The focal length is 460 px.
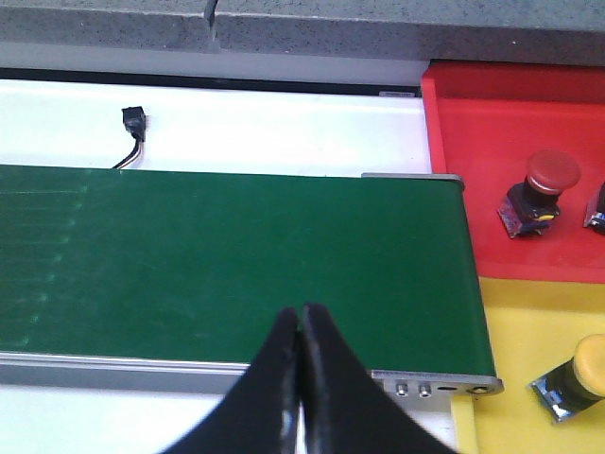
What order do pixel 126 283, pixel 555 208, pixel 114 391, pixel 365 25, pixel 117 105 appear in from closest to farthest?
pixel 126 283 → pixel 114 391 → pixel 555 208 → pixel 365 25 → pixel 117 105

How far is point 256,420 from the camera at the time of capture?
68 mm

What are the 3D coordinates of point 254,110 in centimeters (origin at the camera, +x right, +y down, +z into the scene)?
(-4.9, -11.5, 50.4)

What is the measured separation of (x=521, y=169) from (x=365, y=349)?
10.56 inches

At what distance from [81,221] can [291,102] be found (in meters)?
0.262

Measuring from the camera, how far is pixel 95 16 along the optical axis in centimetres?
44.8

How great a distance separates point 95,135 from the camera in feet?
1.585

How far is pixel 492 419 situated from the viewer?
12.75 inches

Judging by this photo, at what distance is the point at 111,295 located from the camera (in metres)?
0.306

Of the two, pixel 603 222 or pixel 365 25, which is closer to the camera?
pixel 603 222

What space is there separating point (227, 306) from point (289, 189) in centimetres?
10.2

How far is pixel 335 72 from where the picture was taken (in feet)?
1.647

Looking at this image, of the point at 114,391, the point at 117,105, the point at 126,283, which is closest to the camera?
the point at 126,283

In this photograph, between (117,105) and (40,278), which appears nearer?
(40,278)

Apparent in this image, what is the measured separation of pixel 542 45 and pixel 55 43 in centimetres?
48.2

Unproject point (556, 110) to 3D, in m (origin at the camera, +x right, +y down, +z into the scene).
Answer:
(0.270, -0.111, 0.494)

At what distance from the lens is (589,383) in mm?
269

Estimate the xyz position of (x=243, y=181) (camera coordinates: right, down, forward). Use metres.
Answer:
(-0.043, -0.027, 0.358)

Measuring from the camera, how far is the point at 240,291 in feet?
1.008

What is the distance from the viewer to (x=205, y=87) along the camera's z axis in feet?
1.727

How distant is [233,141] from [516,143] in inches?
11.19

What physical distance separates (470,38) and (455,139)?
0.095 meters

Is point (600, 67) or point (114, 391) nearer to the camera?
point (114, 391)
